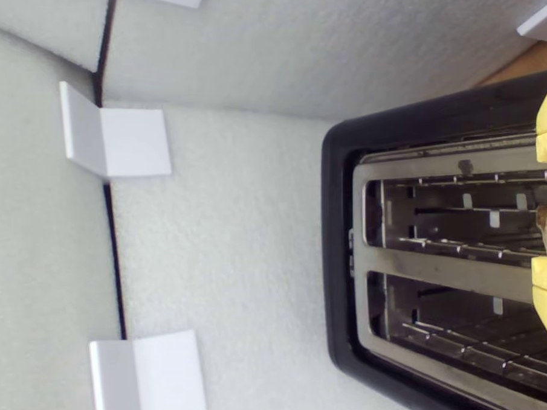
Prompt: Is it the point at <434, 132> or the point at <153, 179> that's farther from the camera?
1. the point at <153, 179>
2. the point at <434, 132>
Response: 1

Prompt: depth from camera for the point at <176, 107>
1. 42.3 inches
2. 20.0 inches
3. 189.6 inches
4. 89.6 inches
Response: 2

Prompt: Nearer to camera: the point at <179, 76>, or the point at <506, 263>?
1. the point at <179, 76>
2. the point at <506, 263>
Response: 2

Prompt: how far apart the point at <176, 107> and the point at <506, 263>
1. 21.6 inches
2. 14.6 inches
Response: 2

